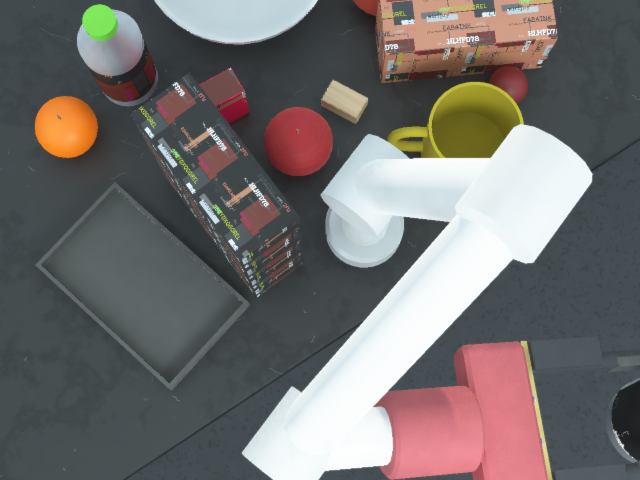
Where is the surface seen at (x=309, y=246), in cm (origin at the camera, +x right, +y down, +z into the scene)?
(-1.1, 0.7, 115.1)

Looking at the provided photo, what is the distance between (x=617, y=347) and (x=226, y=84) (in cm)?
97.7

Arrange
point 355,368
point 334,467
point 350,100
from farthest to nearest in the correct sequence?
point 350,100 → point 334,467 → point 355,368

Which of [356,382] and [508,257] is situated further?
[356,382]

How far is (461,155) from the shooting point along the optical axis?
1164 mm

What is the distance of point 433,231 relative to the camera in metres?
1.154

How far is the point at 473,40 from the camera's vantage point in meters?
1.100

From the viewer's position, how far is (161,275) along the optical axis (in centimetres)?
114.3

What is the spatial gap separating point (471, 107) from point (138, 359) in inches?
16.42

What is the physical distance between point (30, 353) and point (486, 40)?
542mm

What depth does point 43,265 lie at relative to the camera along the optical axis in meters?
1.138

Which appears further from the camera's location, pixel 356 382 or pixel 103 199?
pixel 103 199

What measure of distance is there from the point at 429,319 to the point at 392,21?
0.434m

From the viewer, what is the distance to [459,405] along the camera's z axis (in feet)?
2.918

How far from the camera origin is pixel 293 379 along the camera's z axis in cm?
182.0

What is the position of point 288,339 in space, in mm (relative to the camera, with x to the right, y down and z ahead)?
(-31, 99, 1134)

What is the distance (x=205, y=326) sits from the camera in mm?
1134
